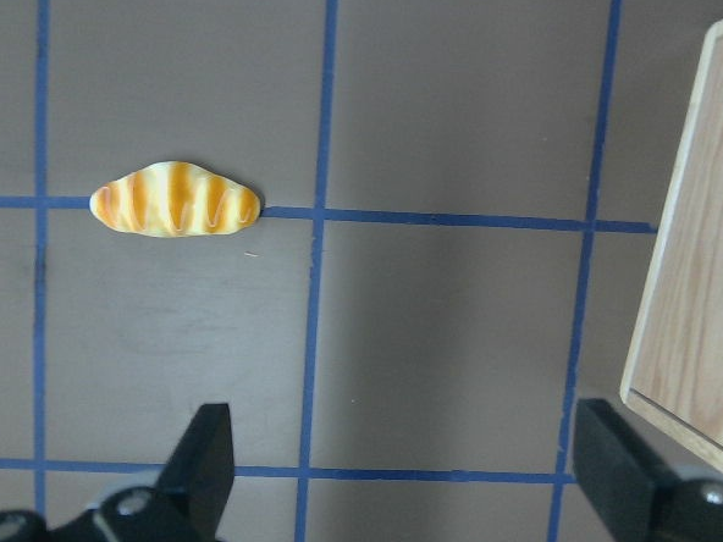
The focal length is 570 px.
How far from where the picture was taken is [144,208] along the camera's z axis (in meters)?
0.441

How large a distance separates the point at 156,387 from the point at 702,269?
44.9 cm

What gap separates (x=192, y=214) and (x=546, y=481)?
1.259ft

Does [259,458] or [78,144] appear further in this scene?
[259,458]

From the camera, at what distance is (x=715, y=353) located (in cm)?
40.2

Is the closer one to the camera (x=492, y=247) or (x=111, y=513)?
(x=111, y=513)

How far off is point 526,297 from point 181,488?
420mm

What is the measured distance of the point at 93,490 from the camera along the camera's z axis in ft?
1.645

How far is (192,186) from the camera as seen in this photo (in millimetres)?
444

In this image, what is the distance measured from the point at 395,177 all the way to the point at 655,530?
0.402 metres

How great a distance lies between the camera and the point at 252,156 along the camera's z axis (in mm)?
469

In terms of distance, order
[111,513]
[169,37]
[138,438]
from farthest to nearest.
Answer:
1. [138,438]
2. [169,37]
3. [111,513]

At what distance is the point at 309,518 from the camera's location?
1.671 feet

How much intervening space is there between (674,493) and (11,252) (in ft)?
1.680

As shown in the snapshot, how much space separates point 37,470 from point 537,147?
51.3 centimetres

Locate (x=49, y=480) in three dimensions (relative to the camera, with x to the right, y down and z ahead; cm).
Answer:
(-27.5, 18.4, 50.0)

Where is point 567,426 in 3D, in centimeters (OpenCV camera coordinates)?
(18.2, 13.8, 50.4)

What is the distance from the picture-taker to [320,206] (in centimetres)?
47.6

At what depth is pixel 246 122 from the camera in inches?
18.34

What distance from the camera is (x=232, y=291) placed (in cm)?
48.2

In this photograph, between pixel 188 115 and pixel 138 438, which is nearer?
pixel 188 115

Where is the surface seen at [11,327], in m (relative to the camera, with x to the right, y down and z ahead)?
(-0.296, 0.048, 0.482)

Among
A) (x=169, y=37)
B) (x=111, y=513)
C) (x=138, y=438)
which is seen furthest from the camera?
(x=138, y=438)
